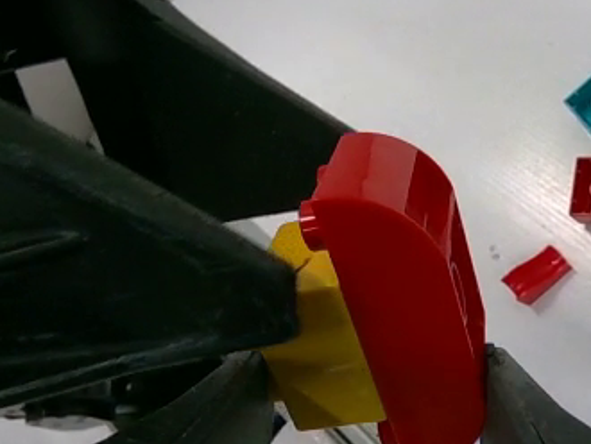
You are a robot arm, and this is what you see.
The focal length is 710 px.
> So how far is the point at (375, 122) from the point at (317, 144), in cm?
Somewhere around 29.6 cm.
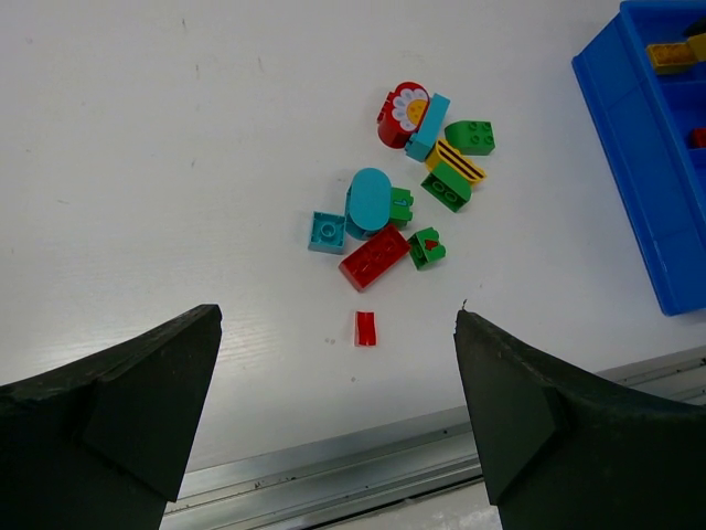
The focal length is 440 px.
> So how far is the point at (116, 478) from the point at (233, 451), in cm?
Somewhere around 29.8 cm.
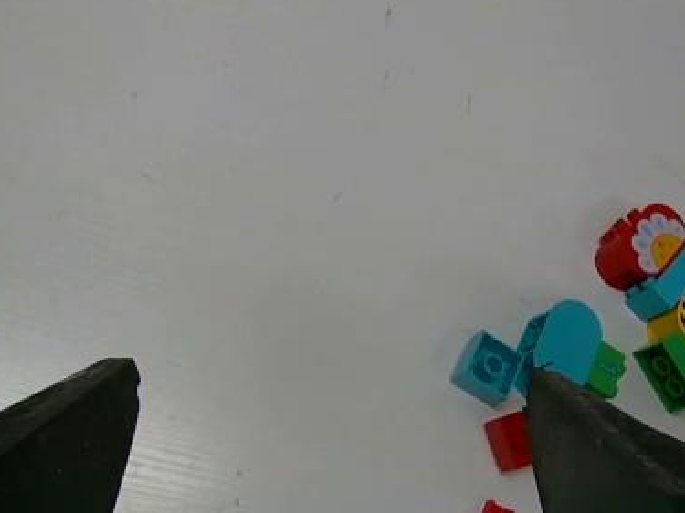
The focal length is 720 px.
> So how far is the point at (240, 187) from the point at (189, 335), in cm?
Somewhere around 10.0 cm.
